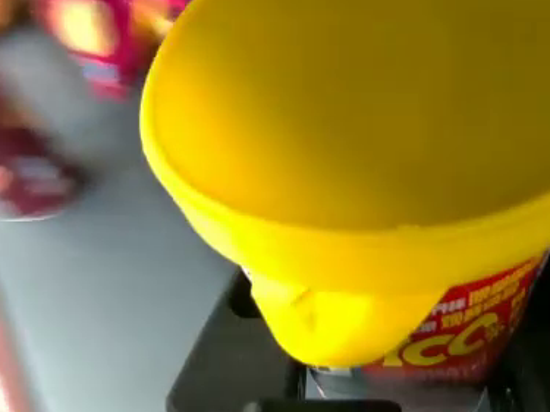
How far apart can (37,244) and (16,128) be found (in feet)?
0.314

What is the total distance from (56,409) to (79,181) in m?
0.190

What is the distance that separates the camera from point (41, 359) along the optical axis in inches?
13.62

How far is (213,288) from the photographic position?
0.356 metres

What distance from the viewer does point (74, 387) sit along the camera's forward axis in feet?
1.075

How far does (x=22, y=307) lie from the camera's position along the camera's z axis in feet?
1.239

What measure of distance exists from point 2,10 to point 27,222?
13.14 inches

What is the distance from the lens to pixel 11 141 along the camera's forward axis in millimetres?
368

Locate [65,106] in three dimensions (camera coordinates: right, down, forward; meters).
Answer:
(-0.213, -0.104, 0.539)

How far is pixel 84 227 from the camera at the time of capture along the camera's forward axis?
0.418 m

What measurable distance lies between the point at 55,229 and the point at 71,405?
154mm

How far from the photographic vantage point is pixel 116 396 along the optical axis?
1.044ft

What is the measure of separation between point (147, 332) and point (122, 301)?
0.113 feet

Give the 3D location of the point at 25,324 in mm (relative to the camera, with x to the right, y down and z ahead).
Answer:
(-168, 81, 366)

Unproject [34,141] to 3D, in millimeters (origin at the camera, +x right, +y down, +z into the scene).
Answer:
(-174, -48, 388)

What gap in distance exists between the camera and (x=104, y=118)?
0.511 m

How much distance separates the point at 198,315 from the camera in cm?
34.4
